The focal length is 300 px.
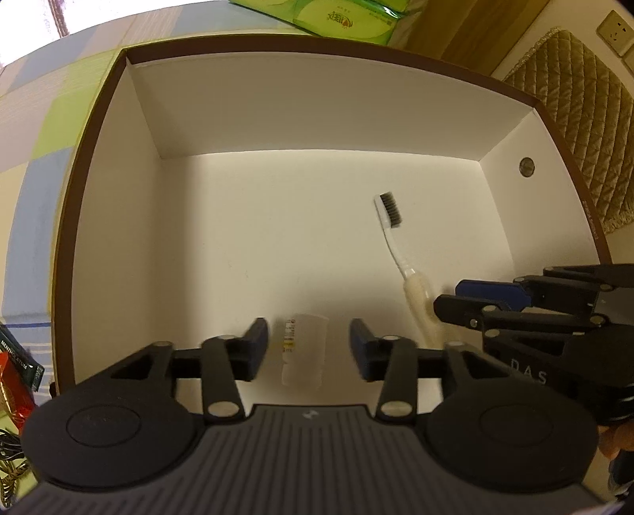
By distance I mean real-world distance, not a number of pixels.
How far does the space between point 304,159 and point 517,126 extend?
8.65 inches

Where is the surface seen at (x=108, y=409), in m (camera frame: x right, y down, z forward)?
(-0.048, 0.036, 0.050)

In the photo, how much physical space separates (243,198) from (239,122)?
59mm

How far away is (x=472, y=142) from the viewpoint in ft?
0.84

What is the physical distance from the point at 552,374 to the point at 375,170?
0.717 ft

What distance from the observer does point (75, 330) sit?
84 mm

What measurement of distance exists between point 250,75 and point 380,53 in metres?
0.08

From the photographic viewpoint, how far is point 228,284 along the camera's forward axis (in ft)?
0.66

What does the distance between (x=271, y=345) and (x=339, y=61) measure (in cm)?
19.2

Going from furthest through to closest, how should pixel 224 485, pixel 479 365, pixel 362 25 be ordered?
pixel 362 25
pixel 479 365
pixel 224 485

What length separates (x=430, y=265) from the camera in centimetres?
24.0

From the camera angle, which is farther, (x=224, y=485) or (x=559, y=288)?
(x=559, y=288)

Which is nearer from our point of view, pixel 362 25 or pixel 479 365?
pixel 479 365

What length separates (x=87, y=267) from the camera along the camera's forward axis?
0.10 meters

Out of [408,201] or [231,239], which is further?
[408,201]

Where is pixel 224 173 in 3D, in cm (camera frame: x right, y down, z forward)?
(-7.2, -6.7, 22.6)

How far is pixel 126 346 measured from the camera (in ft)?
0.43

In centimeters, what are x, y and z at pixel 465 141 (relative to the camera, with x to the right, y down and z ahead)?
(15.3, -11.5, 25.4)

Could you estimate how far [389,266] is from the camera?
0.762 feet

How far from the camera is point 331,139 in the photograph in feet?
0.78

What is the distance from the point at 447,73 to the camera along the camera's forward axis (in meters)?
0.17

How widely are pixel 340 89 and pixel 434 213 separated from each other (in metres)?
0.14

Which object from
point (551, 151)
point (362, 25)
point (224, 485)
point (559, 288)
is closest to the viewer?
point (224, 485)
